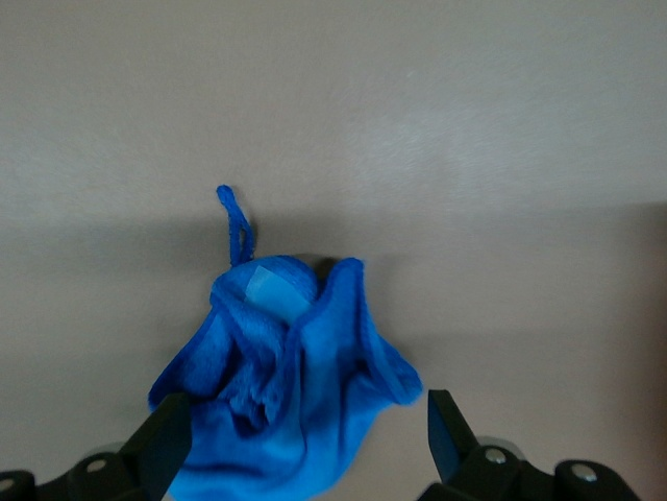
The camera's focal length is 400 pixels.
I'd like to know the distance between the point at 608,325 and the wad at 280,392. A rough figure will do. Around 180 mm
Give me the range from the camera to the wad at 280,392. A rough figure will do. Around 192 mm
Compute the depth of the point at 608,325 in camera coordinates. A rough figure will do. Around 220 mm
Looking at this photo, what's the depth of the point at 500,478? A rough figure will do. Around 96 mm
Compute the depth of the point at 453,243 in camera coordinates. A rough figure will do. Around 216 mm
